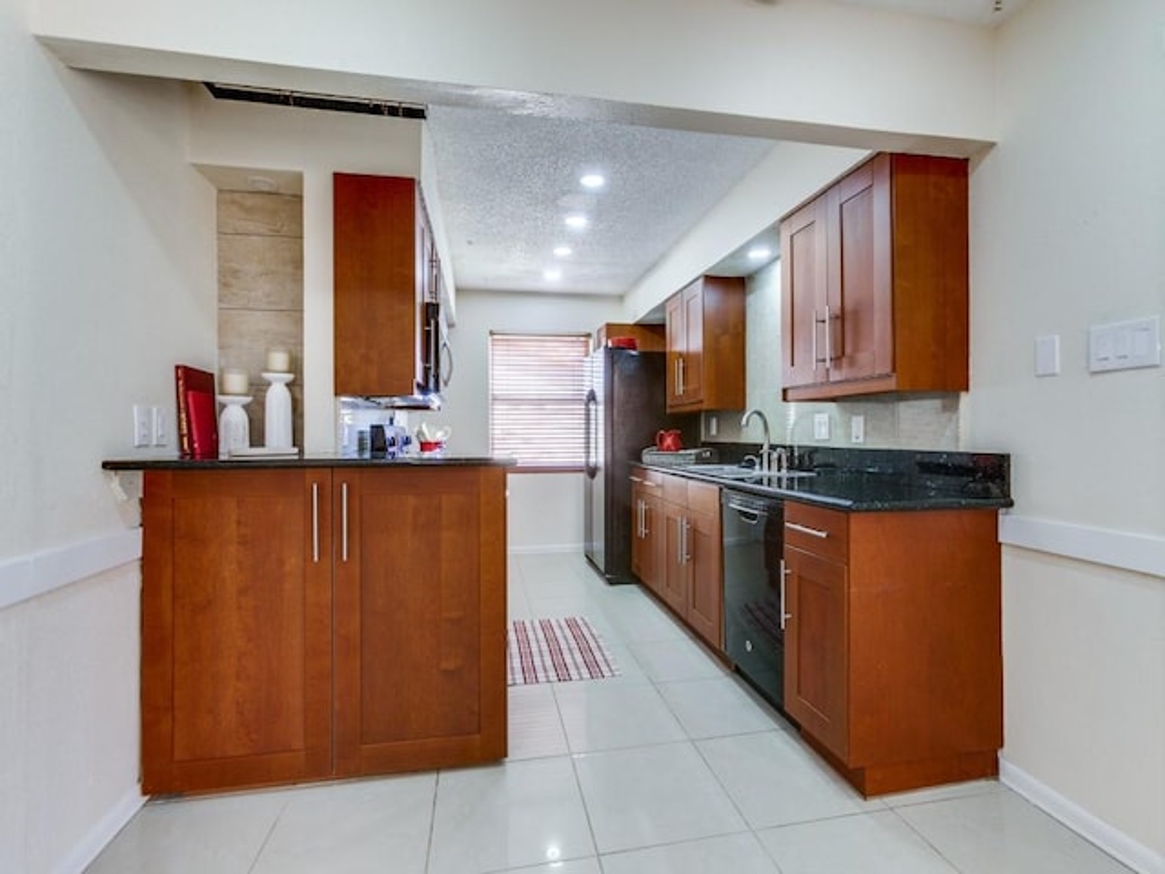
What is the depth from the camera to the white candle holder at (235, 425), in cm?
226.8
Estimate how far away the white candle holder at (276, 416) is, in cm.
232.2
